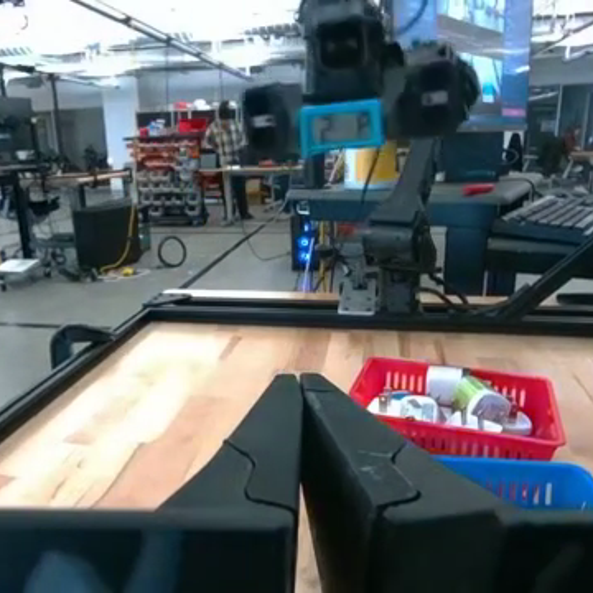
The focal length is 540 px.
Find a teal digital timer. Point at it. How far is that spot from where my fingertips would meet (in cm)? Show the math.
Where the fingertips would meet: at (299, 394), depth ≈ 11.0 cm
Teal digital timer: at (338, 124), depth ≈ 40.9 cm
Ahead = object depth − fingertip depth = 40.9 − 11.0 = 29.9 cm
Right of the fingertips ≈ 5.8 cm
Down from the fingertips ≈ -15.5 cm
Straight-line distance = √(ahead² + right² + down²) = √(29.9² + 5.8² + (-15.5)²) = 34.2 cm
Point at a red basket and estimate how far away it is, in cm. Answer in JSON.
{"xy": [389, 373], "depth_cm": 48.3}
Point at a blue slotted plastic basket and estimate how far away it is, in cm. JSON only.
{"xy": [536, 485], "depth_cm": 33.0}
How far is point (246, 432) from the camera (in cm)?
7.7
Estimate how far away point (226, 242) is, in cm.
480.3
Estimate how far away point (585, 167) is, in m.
4.273
